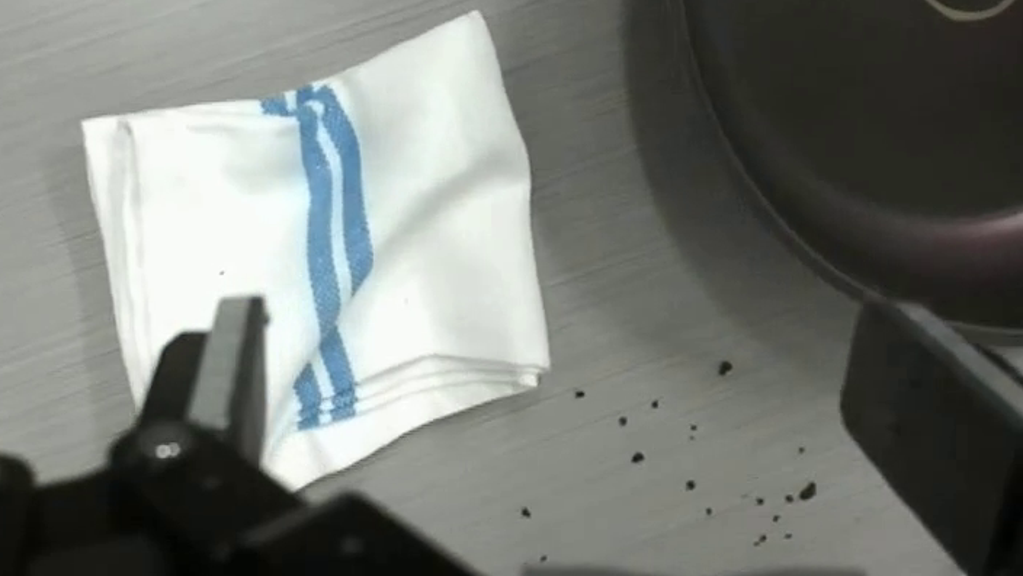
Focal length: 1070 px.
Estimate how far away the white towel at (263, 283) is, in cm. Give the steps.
Actual size ~ 16.4 cm
Edges: (116, 325), (527, 210)
Size in pixels = sqrt((527 - 116)**2 + (325 - 210)**2) = 427 px
Distance = focal length * actual size / size in pixels = 1070 * 16.4 / 427 = 41.1 cm
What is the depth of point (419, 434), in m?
0.433
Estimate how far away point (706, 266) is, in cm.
44.2
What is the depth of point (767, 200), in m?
0.413
